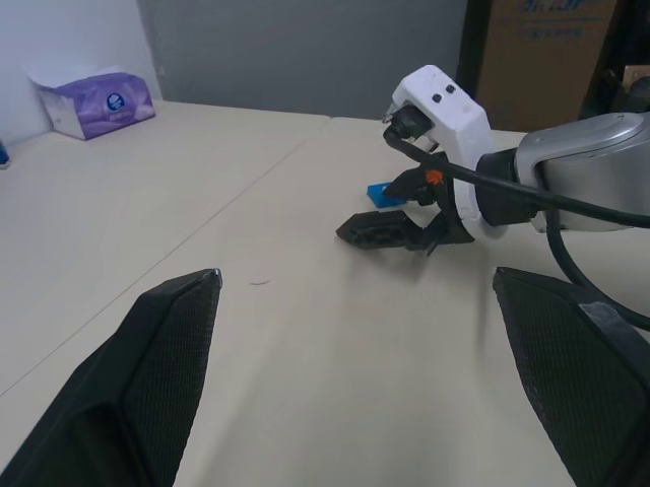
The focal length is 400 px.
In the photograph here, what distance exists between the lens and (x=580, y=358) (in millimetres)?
70

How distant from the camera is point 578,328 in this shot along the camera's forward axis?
7.1cm

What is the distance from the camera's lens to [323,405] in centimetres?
21.7

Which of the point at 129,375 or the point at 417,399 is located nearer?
the point at 129,375

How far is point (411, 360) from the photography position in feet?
0.795

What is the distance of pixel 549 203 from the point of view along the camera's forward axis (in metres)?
0.209

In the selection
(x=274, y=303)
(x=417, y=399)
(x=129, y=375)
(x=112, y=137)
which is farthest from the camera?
(x=112, y=137)

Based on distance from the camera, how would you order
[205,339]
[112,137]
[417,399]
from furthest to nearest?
[112,137] → [417,399] → [205,339]

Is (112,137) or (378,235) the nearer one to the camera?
(378,235)

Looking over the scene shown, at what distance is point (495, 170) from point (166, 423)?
231mm

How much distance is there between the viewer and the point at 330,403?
0.218m

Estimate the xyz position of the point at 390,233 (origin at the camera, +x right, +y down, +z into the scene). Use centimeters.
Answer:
(4.8, -0.9, 29.9)

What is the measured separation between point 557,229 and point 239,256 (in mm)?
235

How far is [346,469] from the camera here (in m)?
0.188

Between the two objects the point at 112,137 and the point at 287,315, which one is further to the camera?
the point at 112,137

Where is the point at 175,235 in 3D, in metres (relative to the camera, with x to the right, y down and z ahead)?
(-0.141, -0.009, 0.371)

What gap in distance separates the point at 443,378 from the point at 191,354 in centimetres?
18.5

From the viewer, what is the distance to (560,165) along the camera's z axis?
0.706ft

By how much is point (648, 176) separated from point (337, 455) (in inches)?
8.12

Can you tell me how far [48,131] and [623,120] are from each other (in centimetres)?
79.2

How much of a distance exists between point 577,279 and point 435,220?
0.109m

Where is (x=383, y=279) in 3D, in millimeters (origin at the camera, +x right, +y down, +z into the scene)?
(43, 26, 303)

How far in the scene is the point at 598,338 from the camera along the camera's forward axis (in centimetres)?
6.7
